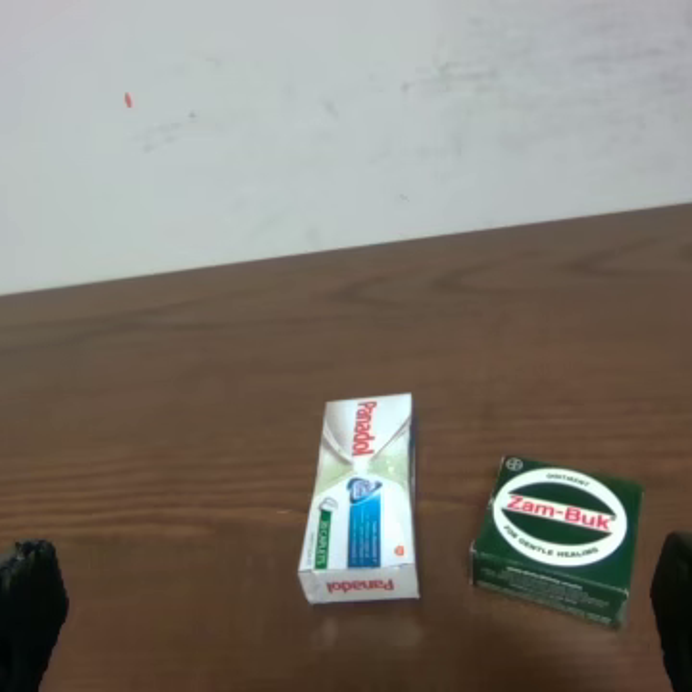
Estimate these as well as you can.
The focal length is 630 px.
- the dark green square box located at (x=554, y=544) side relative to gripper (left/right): right
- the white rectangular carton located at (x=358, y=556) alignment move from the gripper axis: right by 0.8 cm and down by 12.7 cm
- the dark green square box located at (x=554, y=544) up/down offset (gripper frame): down by 11.6 cm
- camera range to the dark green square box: 26.0 cm
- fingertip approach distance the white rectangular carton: 13.1 cm
